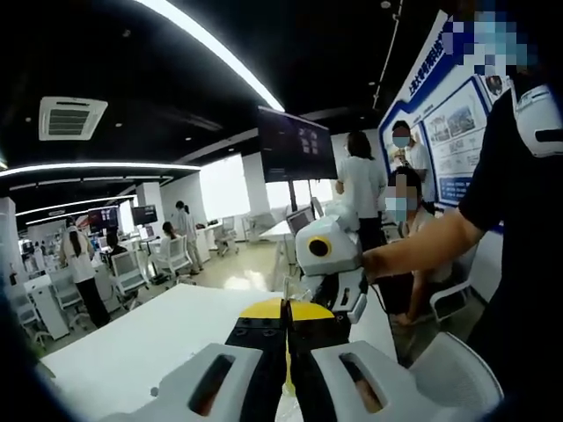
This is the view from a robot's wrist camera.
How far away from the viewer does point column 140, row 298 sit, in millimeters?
2112 millimeters
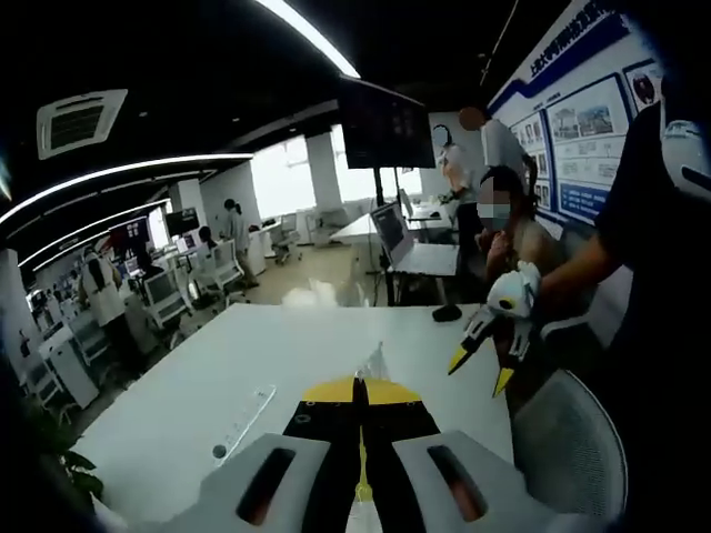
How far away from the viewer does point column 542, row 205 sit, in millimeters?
2005 millimeters
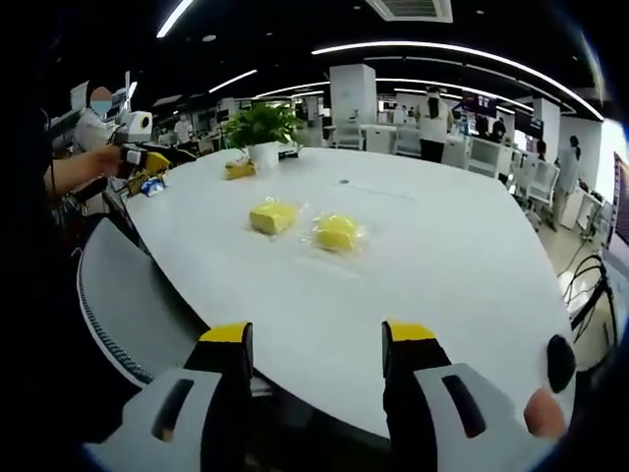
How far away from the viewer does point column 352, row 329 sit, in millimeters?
244 millimeters
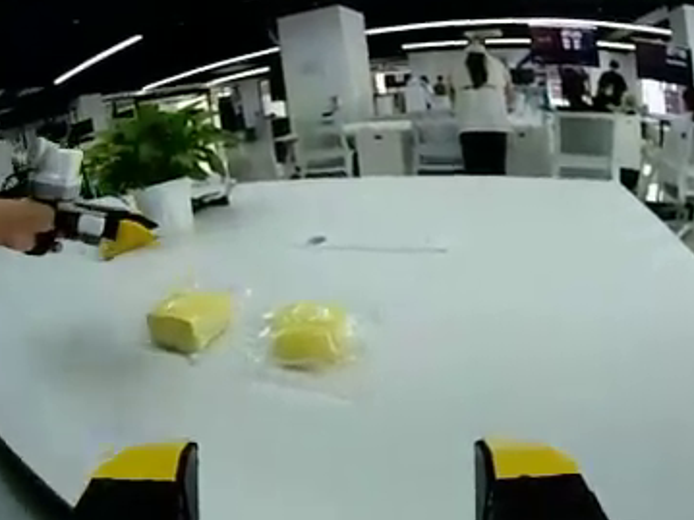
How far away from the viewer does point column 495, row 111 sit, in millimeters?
2517 millimeters
